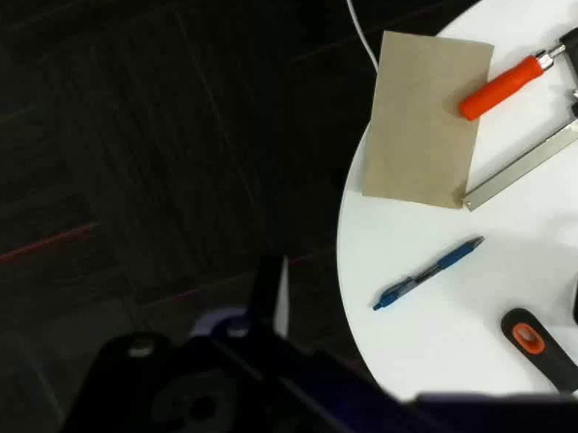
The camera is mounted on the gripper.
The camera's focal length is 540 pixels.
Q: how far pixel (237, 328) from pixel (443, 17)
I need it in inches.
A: Roughly 46.0 inches.
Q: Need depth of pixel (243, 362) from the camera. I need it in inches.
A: Roughly 4.1 inches.
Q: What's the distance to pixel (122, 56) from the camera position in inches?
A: Roughly 51.4 inches.
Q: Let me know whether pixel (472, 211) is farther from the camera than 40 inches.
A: No.
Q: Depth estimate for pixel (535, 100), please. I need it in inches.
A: Roughly 19.8 inches.
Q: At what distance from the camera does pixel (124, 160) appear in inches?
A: Roughly 55.1 inches.
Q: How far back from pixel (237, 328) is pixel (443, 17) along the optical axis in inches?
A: Roughly 40.2 inches.
